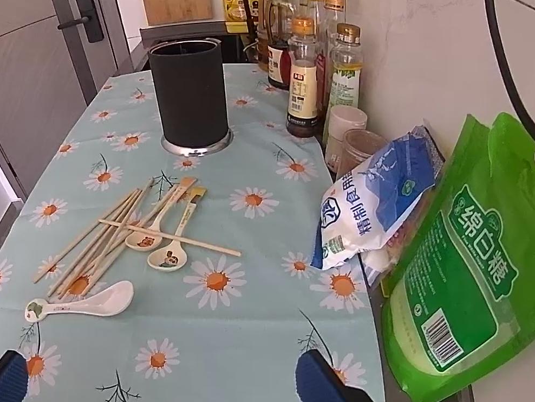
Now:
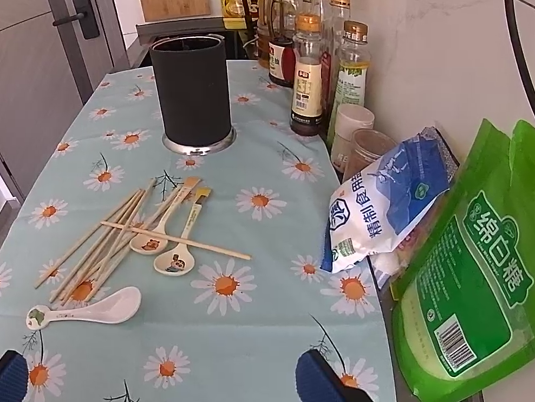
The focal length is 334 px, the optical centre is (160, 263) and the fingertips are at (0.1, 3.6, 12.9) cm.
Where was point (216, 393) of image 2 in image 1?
[205, 384]
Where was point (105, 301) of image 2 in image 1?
[100, 295]
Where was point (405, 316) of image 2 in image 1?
[393, 311]
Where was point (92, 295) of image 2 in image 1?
[88, 290]
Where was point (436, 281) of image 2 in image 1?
[422, 276]
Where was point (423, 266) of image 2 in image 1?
[411, 262]
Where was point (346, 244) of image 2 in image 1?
[336, 242]
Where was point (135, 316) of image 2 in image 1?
[128, 309]
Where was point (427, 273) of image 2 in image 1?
[414, 268]
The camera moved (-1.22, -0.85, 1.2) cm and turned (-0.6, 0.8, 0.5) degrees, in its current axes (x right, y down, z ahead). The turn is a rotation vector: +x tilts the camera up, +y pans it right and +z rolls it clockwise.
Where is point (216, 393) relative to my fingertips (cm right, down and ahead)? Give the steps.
Match in image 1: (205, 384)
Lens distortion: too large to triangulate
Depth by eye ≈ 27.0 cm
Right of the camera ≈ 4.9 cm
Down from the camera ≈ 11.2 cm
From the fingertips = (right, down, depth) - fingertips = (4.9, 11.2, 27.0) - (0.1, 3.6, 12.9) = (4.8, 7.6, 14.1) cm
Between the fingers? no
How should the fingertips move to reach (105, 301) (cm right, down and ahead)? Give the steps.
Match in image 1: (100, 295)
Lens distortion: small
Corrected for the turn = (100, 295) rotated by (0.6, -0.8, -0.5) degrees = (96, 292)
Parallax in x = 96 - 105 = -9 px, too small to triangulate
Depth by eye ≈ 33.8 cm
Right of the camera ≈ -5.6 cm
Down from the camera ≈ 4.0 cm
From the fingertips = (right, down, depth) - fingertips = (-5.6, 4.0, 33.8) - (0.1, 3.6, 12.9) = (-5.7, 0.4, 20.9) cm
Between the fingers? no
